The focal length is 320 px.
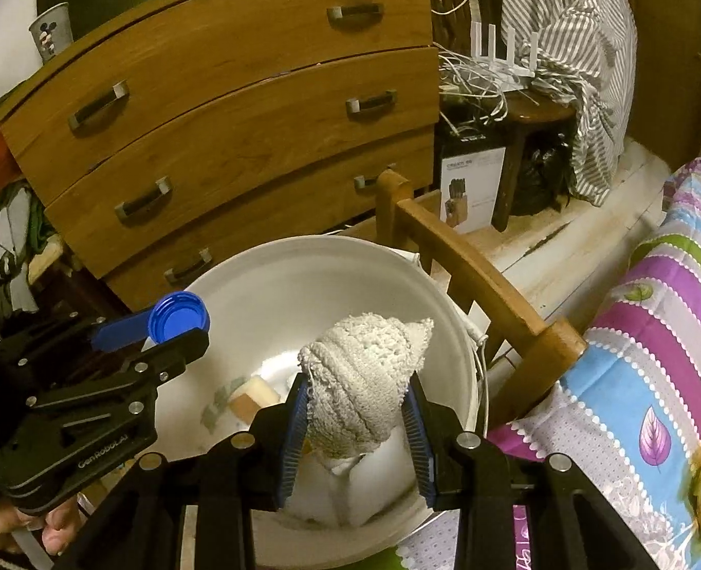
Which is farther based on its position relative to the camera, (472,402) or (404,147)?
(404,147)

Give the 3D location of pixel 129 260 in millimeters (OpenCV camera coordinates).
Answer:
(-390, -49, 458)

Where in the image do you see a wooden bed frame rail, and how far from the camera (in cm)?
(480,290), 22.2 cm

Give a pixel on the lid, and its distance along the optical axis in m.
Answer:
[179, 317], 0.166 m

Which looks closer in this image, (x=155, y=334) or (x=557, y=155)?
(x=155, y=334)

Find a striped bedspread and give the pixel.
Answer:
(690, 334)

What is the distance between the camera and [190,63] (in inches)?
12.43

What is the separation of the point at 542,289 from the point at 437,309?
729 millimetres

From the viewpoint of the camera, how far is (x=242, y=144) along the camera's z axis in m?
0.44

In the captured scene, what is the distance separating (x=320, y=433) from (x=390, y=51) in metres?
0.58

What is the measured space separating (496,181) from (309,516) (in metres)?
0.87

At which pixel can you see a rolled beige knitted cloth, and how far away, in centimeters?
(361, 371), 10.0 centimeters

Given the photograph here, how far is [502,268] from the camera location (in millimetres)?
814

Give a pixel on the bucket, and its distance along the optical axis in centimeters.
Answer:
(274,269), 25.7 centimeters

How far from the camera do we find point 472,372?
162 millimetres

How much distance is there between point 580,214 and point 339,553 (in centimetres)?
122.6

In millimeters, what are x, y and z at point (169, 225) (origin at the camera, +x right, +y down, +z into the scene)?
(-301, -102, 459)

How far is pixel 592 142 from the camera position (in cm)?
72.2

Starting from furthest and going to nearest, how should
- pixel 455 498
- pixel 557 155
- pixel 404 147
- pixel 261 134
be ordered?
pixel 557 155 > pixel 404 147 > pixel 261 134 > pixel 455 498

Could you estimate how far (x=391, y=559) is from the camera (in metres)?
0.13

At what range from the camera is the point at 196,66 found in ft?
1.06

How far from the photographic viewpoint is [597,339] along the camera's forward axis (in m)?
0.20
